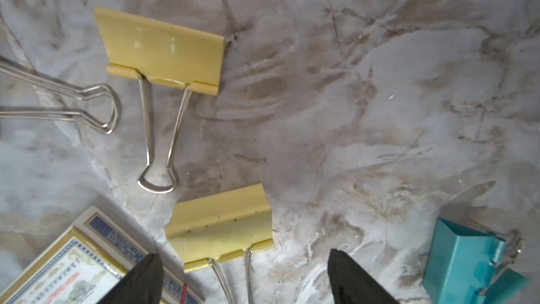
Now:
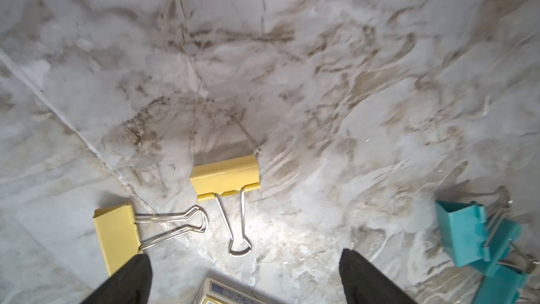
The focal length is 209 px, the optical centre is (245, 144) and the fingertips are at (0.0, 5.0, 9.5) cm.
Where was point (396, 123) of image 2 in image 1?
[437, 89]
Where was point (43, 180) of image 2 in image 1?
out of view
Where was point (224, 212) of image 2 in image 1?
[150, 115]
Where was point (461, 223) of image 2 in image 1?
[464, 255]
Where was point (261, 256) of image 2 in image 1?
[187, 205]
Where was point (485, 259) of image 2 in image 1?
out of view
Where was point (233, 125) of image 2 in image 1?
out of view
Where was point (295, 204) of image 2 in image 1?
[260, 147]
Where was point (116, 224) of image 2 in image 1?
out of view
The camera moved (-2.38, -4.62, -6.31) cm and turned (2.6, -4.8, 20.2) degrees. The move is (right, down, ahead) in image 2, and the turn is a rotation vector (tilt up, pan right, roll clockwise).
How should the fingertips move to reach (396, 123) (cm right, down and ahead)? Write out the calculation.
Match in image 1: (437, 89)
Lens distortion: small
With the camera's turn undone = (437, 89) rotated by (-2.6, 4.8, -20.2) degrees = (435, 25)
Disparity in y = 25 - 123 = -98 px
Pixels from centre = 25 - 144 = -119 px
Depth = (focal length * move down - pixels from centre * move ahead) / disparity = (209 * (-4.62) - (-119) * (-6.31)) / (-98) = (-965.58 - 750.89) / (-98) = -1716.47 / (-98) = 17.5 cm
Right of the camera = (x - centre x) * depth / focal length = (396 - 245) * 17.5 / 209 = 12.6 cm
Down from the camera = (y - centre y) * depth / focal length = (123 - 144) * 17.5 / 209 = -1.8 cm
From the fingertips = (right, down, depth) - fingertips = (12.6, -1.8, 17.5) - (0.0, 5.0, 9.5) = (12.6, -6.8, 8.0) cm
Between the fingers? no
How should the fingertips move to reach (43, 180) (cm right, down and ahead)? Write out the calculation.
Match in image 1: out of view, so can't triangulate
Depth by eye: about 15.9 cm
Right of the camera = (x - centre x) * depth / focal length = (43 - 245) * 15.9 / 209 = -15.4 cm
Down from the camera = (y - centre y) * depth / focal length = (180 - 144) * 15.9 / 209 = 2.7 cm
From the fingertips = (right, down, depth) - fingertips = (-15.4, 2.7, 15.9) - (0.0, 5.0, 9.5) = (-15.4, -2.3, 6.4) cm
Between the fingers? no
